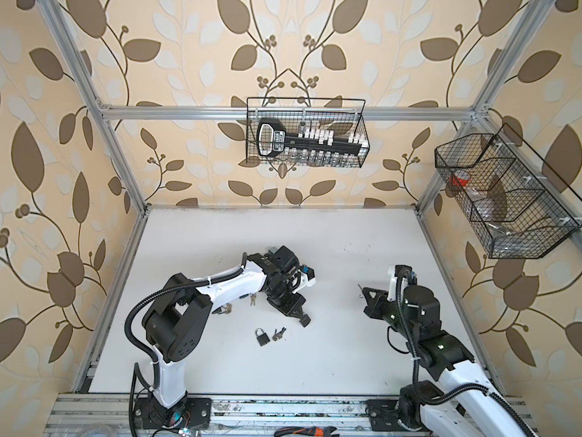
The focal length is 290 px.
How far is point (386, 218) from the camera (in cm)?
123.8
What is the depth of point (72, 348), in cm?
84.2
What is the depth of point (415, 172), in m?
1.127
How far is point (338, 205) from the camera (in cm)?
126.7
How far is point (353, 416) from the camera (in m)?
0.764
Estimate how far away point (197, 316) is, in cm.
48.2
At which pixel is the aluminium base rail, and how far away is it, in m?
(332, 416), 0.759 m
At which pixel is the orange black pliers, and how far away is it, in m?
(326, 434), 0.716 m
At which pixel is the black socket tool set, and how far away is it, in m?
(272, 138), 0.858 m
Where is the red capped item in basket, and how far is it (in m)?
(460, 178), 0.897 m
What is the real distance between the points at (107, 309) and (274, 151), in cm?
76.6
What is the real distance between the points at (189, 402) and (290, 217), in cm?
76.8
